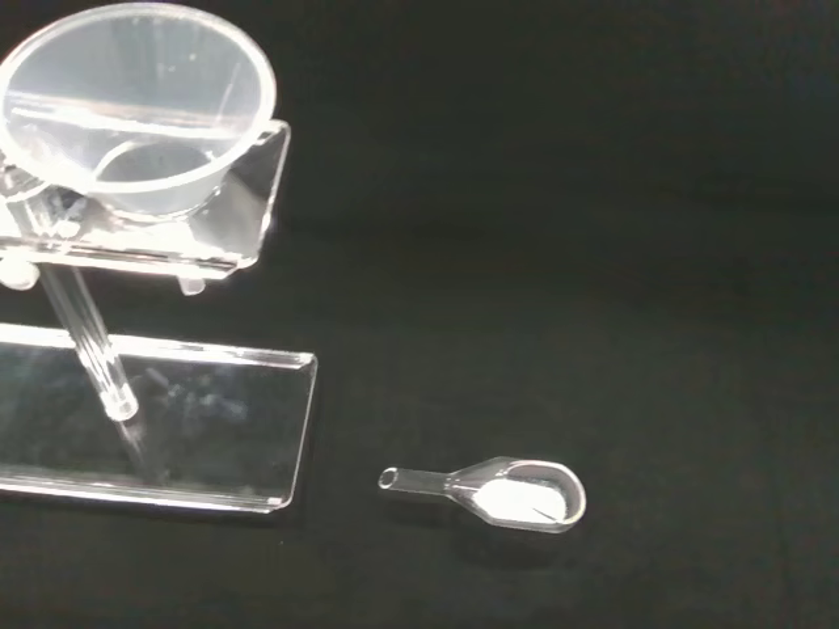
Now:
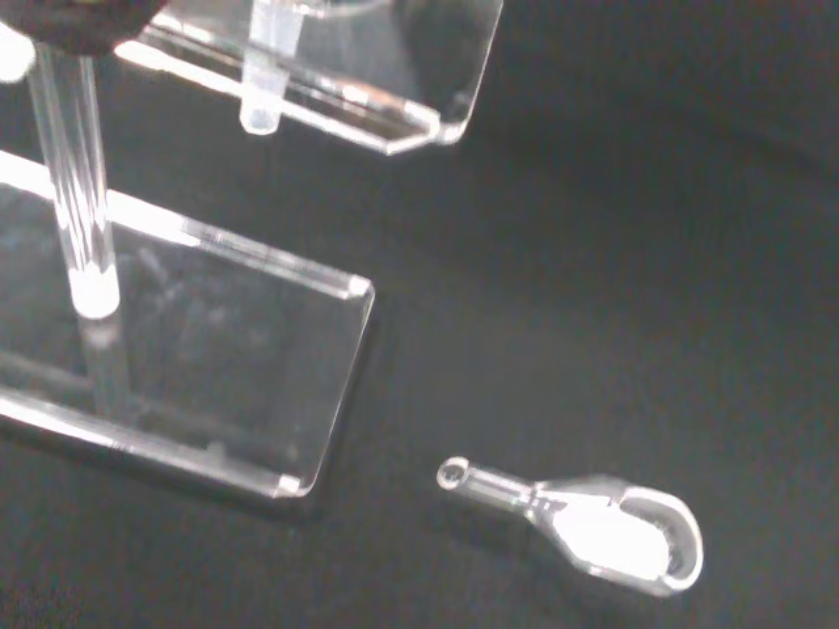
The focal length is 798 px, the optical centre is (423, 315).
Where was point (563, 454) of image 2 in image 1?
[474, 445]
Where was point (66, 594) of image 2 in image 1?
[132, 604]
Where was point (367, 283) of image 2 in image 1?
[311, 355]
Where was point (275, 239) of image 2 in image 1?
[242, 338]
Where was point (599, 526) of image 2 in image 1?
[503, 490]
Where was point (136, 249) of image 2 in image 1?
[145, 369]
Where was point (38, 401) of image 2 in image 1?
[96, 483]
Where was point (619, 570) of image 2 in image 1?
[524, 520]
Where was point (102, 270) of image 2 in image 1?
[119, 388]
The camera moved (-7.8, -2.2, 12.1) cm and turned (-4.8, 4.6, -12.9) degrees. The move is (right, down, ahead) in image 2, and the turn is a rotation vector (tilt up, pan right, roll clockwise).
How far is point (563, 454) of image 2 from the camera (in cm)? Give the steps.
Same point in image 1: (474, 445)
Lens distortion: small
Corrected for the turn = (474, 445) rotated by (4.8, -4.6, 12.9) degrees = (388, 378)
Disparity in x = 388 - 563 = -175 px
Pixels from centre = 388 - 423 = -35 px
Depth = (focal length * move right - pixels from centre * move ahead) / disparity = (798 * (-7.8) - (-35) * 12.1) / (-175) = (-6224.4 - (-423.5)) / (-175) = -5800.9 / (-175) = 33.1 cm
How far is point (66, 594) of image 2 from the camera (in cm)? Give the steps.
Same point in image 1: (132, 604)
Lens distortion: small
Corrected for the turn = (132, 604) rotated by (4.8, -4.6, 12.9) degrees = (14, 460)
Disparity in y = 460 - 594 = -134 px
Pixels from centre = 460 - 315 = 145 px
Depth = (focal length * move down - pixels from centre * move ahead) / disparity = (798 * (-2.2) - 145 * 12.1) / (-134) = (-1755.6 - 1754.5) / (-134) = -3510.1 / (-134) = 26.2 cm
